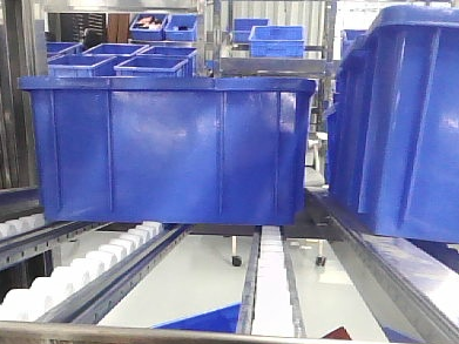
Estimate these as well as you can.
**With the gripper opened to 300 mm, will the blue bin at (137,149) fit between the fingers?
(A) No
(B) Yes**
B

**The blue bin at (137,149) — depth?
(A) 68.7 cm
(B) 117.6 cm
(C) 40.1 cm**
A

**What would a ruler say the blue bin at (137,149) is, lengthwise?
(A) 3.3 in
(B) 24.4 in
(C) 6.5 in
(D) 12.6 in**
D

